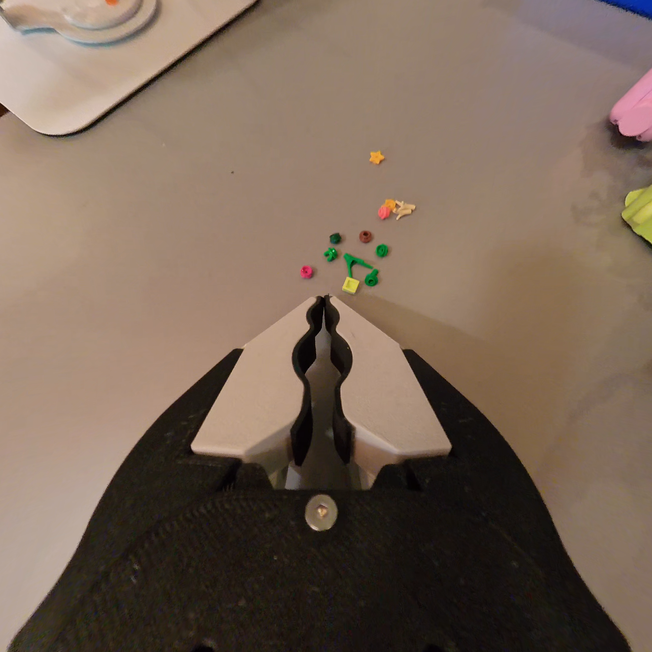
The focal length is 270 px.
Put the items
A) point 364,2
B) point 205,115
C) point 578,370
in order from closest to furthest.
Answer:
point 578,370
point 205,115
point 364,2

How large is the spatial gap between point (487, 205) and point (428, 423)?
0.172 metres

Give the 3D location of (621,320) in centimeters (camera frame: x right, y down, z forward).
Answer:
(17.2, -0.3, 15.9)

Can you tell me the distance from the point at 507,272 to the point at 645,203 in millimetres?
88

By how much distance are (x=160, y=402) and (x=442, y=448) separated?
144 mm

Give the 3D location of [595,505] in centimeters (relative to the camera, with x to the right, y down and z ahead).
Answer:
(13.2, 8.8, 13.4)

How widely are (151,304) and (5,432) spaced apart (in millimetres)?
96

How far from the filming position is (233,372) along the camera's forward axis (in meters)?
0.086

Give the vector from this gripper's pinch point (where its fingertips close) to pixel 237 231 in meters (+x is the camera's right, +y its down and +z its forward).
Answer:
(-0.057, -0.047, 0.024)

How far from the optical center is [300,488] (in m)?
0.137

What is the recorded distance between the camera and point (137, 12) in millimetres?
220

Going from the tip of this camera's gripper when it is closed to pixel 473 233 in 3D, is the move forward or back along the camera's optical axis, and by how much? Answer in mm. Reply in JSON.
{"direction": "forward", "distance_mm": 23}

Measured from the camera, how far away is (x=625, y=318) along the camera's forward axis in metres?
0.159

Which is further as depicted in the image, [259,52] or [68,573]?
[259,52]

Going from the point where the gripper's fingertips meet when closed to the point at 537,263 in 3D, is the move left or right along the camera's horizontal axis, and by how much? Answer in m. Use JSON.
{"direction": "right", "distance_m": 0.131}

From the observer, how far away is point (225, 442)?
0.216 feet

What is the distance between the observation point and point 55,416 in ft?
0.478

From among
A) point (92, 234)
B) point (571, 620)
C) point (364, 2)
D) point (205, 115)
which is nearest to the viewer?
point (571, 620)

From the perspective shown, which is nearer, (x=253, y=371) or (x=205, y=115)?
(x=253, y=371)

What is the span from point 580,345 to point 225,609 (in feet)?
0.653

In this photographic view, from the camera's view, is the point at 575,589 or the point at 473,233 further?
the point at 473,233

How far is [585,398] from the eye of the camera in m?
0.147

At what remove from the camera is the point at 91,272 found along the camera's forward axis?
168 millimetres

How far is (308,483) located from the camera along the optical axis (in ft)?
0.450

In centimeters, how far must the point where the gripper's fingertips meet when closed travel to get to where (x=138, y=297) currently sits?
11.3

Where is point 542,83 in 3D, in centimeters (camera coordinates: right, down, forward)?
(16.6, -18.5, 20.9)

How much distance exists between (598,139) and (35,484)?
404 mm
